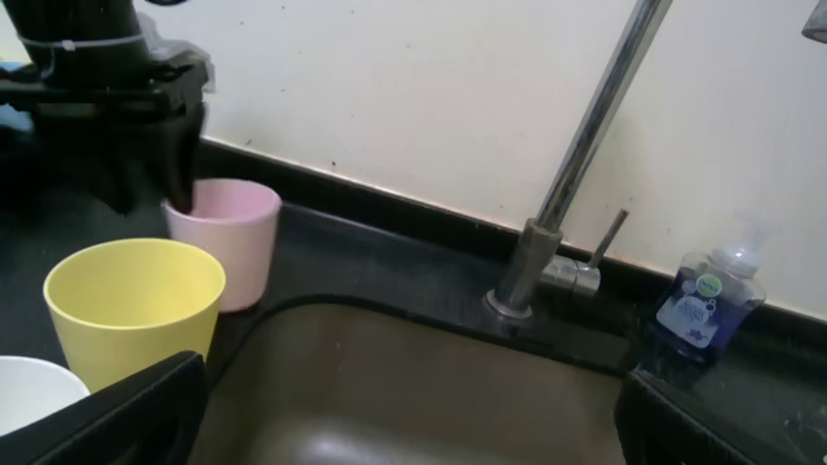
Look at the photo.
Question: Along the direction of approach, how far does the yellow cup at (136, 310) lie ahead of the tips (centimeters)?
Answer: 13.0 centimeters

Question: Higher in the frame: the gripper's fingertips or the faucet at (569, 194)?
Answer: the faucet at (569, 194)

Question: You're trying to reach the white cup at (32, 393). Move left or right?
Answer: left

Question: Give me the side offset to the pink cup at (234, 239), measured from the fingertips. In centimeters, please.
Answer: 12.6 centimeters to the left

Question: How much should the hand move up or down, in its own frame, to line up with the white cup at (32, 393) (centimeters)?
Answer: 8.6 centimeters down

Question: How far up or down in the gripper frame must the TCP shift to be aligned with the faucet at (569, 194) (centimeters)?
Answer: 7.7 centimeters down

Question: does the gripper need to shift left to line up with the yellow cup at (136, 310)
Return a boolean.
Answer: true

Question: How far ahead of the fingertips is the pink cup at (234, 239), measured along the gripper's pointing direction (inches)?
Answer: 7.3 inches

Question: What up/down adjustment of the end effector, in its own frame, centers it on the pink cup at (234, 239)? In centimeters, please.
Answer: 6.4 centimeters down

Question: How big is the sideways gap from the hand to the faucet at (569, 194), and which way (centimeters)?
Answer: 14.2 centimeters to the right

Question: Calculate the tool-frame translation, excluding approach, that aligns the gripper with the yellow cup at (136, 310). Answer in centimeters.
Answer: 16.9 centimeters to the left, 8.4 centimeters down

